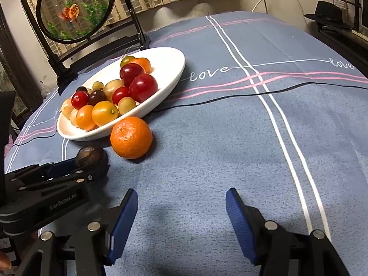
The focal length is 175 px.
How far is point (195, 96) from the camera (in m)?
0.224
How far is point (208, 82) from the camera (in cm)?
23.4
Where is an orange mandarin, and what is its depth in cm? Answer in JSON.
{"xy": [131, 138], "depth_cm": 16.6}
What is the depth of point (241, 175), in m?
0.141
